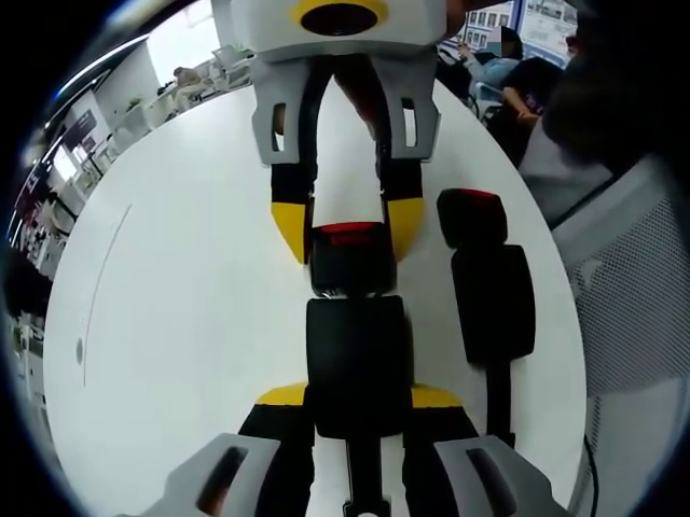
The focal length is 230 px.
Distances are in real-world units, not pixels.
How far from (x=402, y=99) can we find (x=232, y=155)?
23.4 cm

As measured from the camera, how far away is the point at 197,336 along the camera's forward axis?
14.0 cm

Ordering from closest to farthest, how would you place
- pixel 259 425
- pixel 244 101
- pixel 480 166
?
pixel 259 425 → pixel 480 166 → pixel 244 101

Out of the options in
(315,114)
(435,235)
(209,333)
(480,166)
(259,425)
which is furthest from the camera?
(480,166)

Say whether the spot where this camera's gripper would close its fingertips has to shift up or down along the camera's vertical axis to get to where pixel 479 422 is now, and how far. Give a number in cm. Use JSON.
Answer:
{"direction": "down", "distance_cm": 3.8}

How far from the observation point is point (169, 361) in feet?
0.426

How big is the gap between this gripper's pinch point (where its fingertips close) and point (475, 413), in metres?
0.081

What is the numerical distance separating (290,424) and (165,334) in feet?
0.509

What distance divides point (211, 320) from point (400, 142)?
0.174m

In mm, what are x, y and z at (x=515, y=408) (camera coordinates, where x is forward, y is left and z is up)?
(114, -113, -95)

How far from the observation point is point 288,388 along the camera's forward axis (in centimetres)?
9.5

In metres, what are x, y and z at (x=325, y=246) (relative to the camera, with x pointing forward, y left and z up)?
(0.143, 0.020, 0.019)

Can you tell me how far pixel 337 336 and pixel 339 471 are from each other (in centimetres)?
9.2

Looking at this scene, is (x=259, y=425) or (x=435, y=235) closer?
(x=259, y=425)

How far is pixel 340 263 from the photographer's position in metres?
0.140

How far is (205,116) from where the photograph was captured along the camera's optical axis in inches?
12.65

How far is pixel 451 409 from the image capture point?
0.074 meters

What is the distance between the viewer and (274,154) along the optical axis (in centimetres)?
11.2

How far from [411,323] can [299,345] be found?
2.90 inches

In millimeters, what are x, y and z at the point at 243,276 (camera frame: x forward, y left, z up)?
(160, 86, 0)

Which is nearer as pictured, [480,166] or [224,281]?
[224,281]

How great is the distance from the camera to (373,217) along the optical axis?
17.9 centimetres

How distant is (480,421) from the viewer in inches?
4.48

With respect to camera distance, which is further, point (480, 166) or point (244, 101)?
point (244, 101)

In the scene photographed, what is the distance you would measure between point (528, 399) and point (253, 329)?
206 mm

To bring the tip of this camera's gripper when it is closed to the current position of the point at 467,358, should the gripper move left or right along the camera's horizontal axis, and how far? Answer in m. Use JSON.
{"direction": "right", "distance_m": 0.064}

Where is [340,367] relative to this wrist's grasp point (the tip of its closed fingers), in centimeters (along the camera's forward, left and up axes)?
(-1.1, 1.2, 1.4)
